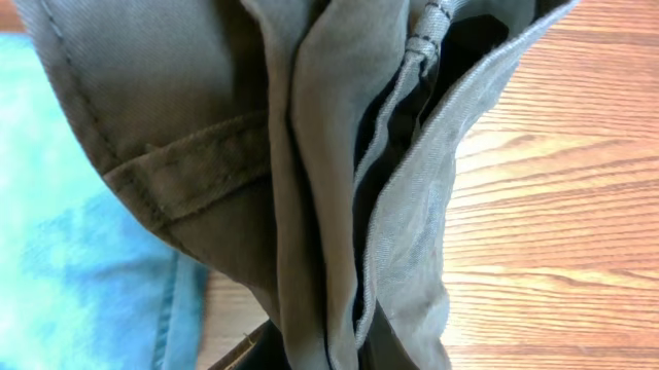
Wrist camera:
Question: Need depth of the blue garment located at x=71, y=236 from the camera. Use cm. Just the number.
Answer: 23.0

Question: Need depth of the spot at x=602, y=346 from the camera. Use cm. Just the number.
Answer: 31.2

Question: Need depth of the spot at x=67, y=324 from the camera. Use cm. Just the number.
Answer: 22.8

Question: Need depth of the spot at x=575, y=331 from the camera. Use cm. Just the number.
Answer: 30.9

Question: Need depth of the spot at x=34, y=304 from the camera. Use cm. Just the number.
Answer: 22.6

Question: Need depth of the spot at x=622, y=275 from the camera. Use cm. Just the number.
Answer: 30.8

